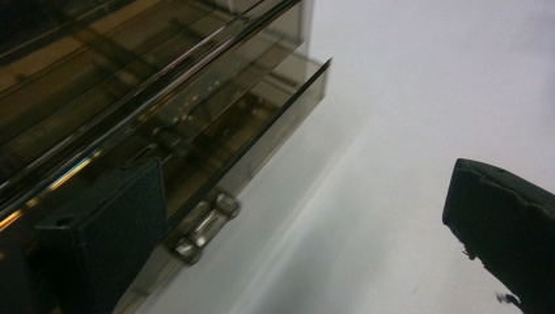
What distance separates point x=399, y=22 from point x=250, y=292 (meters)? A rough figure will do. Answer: ~0.30m
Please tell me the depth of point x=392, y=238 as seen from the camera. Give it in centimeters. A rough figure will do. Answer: ~17cm
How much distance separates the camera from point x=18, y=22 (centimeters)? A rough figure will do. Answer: ~14cm
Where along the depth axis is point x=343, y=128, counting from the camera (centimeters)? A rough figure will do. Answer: ~22cm
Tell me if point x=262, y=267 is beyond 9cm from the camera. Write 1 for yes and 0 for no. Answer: 1
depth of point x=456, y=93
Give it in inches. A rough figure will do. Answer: ~10in
